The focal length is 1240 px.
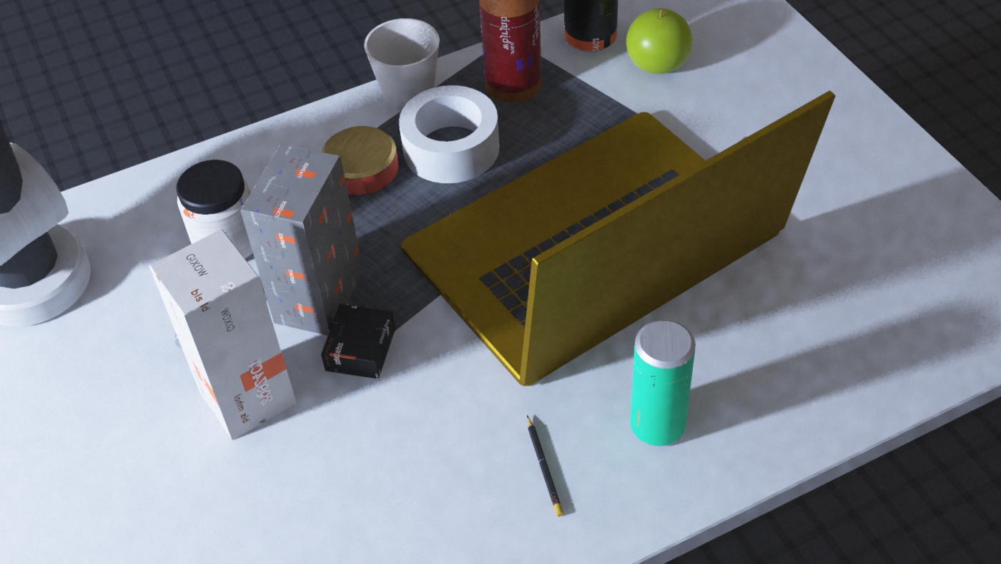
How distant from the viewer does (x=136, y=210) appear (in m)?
1.412

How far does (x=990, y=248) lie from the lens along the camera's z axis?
132.0 cm

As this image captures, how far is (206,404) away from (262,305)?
18.1 cm

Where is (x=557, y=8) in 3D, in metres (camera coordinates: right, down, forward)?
(0.122, -0.585, 2.671)

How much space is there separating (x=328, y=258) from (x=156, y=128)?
1384 mm

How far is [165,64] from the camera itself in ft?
8.565

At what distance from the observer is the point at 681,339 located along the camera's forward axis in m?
1.094

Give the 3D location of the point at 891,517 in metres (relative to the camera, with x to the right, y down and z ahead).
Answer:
(0.585, 0.352, 1.861)

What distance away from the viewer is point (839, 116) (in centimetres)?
146.0

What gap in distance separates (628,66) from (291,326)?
544mm

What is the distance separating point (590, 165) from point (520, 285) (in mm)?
192

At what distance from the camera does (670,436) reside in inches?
45.94

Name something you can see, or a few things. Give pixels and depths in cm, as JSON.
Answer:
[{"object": "box", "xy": [358, 341], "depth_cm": 124.0}, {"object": "can", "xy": [661, 382], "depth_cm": 109.7}]

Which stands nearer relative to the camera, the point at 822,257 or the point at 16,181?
the point at 16,181

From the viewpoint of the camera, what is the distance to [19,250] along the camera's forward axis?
49.62 inches

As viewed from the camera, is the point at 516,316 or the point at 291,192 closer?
the point at 291,192

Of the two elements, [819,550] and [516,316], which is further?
[819,550]

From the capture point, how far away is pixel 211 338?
3.598 feet
